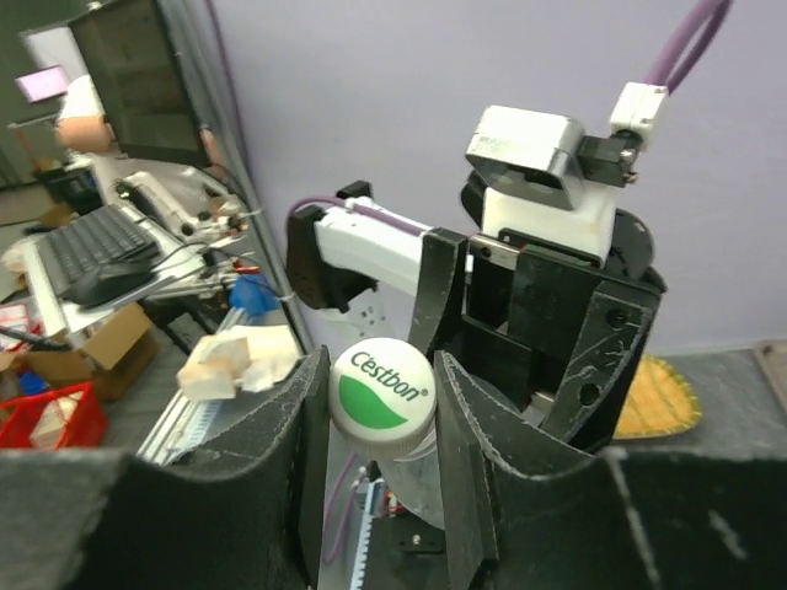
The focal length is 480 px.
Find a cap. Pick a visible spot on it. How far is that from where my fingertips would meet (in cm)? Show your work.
Where the fingertips would meet: at (384, 363), depth: about 14.9 cm
Cap: at (383, 391), depth: about 13.3 cm
Ahead = object depth - fingertip depth = 13.3 - 14.9 = -1.6 cm
Right of the fingertips: about 0.0 cm
Down from the fingertips: about 0.6 cm
Distance = sqrt(ahead^2 + right^2 + down^2) = sqrt((-1.6)^2 + 0.0^2 + 0.6^2) = 1.7 cm
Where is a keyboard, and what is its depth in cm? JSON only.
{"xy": [100, 246], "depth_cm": 71.9}
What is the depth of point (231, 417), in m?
0.908
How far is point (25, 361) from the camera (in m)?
2.265
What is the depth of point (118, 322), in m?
2.376
